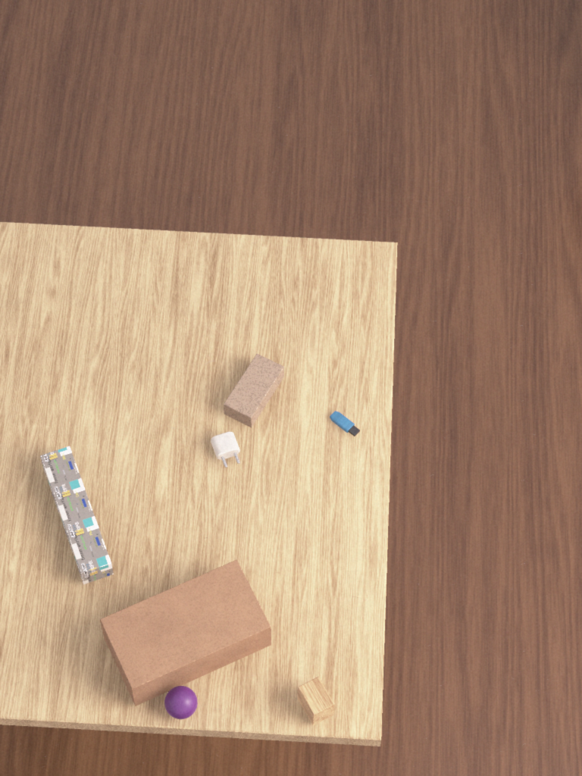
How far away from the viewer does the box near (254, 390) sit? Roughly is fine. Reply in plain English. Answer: I'd say 8 feet.
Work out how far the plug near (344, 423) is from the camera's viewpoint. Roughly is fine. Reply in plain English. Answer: About 8 feet from the camera.
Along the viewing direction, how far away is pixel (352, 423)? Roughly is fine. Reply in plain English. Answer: I'd say 8 feet.
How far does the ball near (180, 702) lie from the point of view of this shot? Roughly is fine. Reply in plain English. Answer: Estimated at 8 feet.
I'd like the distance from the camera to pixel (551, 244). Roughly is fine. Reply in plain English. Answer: 12 feet from the camera.
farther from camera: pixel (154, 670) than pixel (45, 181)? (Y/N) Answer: N
